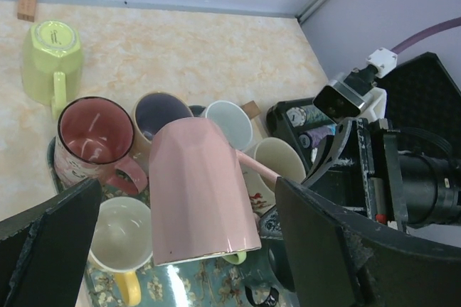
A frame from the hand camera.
1. If you scanned the image starting at its left edge, which would you reach last, the pink mug near column 201, row 213 or the yellow mug near column 53, row 53?
The pink mug.
2. Suppose the left side of the image were blacked out. Would the yellow mug near column 53, row 53 be hidden?
Yes.
